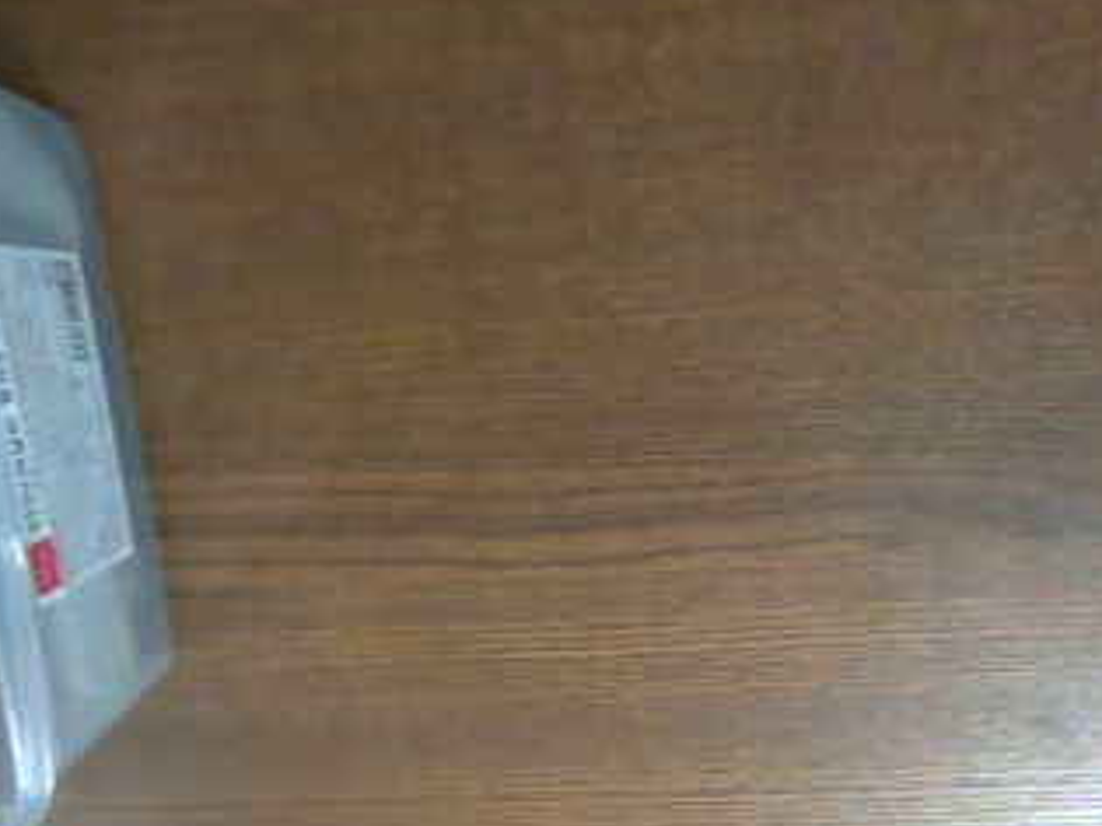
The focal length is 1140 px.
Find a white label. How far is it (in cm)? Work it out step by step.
Location: (33, 302)
Endpoints: (17, 249), (86, 578)
Apparent size = √((86 − 17)² + (578 − 249)²) = 336 px
Real size ≈ 7.9 cm
Depth = focal length × real size / apparent size = 1140 × 7.9 / 336 = 26.8 cm
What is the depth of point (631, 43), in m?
0.298
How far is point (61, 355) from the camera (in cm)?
27.6
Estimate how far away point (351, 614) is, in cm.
33.6
